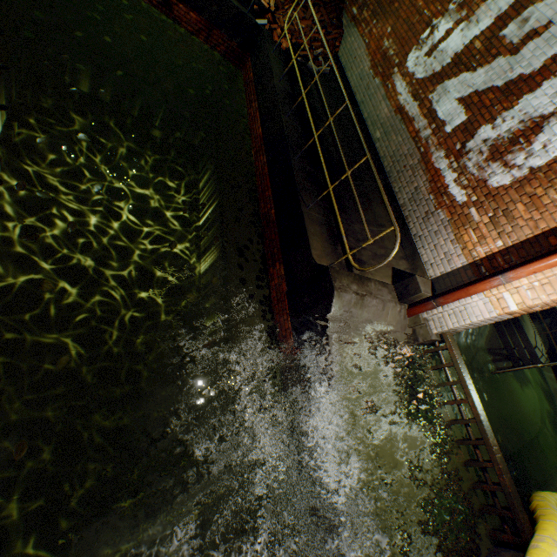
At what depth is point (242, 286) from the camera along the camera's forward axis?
6059mm

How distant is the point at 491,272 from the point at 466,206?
1.29m

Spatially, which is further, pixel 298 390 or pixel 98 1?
pixel 98 1

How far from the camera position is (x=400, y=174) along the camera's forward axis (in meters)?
6.03

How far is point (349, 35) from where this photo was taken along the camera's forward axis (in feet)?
26.8

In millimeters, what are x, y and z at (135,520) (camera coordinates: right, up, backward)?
(-2781, -4709, -5410)

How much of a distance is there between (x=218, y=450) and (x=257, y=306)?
3322 mm

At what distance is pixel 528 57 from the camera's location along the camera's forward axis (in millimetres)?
4547

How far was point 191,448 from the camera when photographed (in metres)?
6.21

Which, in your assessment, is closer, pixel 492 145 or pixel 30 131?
pixel 492 145

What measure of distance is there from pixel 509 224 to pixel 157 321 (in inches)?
300

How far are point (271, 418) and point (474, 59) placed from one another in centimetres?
758

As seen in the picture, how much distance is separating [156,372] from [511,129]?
8509mm

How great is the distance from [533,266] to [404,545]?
12.7 feet

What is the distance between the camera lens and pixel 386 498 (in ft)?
12.1

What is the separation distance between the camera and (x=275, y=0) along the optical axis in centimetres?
821

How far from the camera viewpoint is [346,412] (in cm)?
401

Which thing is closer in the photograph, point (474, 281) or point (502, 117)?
point (474, 281)

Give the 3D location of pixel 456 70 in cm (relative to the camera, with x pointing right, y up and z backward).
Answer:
(349, 407, -546)

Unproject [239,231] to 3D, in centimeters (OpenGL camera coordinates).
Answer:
(-92, 113, -661)

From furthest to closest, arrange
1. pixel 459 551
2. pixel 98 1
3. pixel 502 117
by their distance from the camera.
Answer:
pixel 98 1 → pixel 502 117 → pixel 459 551

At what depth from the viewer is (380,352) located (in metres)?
4.49

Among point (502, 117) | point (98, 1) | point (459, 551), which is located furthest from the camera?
point (98, 1)
